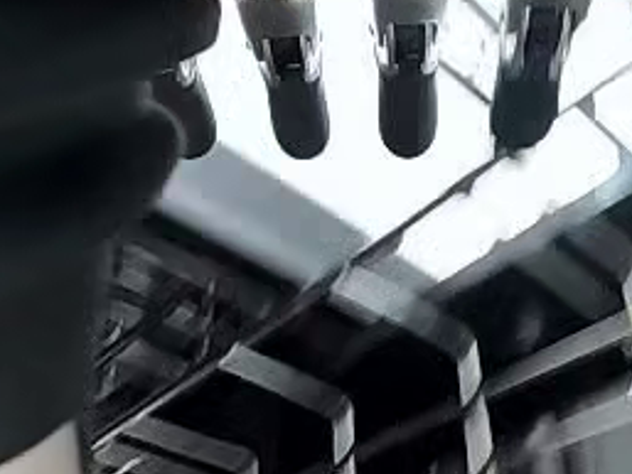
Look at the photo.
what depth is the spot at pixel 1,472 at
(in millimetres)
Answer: 71 millimetres
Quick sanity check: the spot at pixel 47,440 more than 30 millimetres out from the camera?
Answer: yes
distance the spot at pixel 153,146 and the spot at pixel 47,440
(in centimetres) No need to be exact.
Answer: 3 centimetres
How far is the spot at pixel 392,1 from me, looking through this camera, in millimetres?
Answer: 150 millimetres
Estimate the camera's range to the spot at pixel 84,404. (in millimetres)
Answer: 78 millimetres
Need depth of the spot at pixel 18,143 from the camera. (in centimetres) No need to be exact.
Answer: 6 centimetres
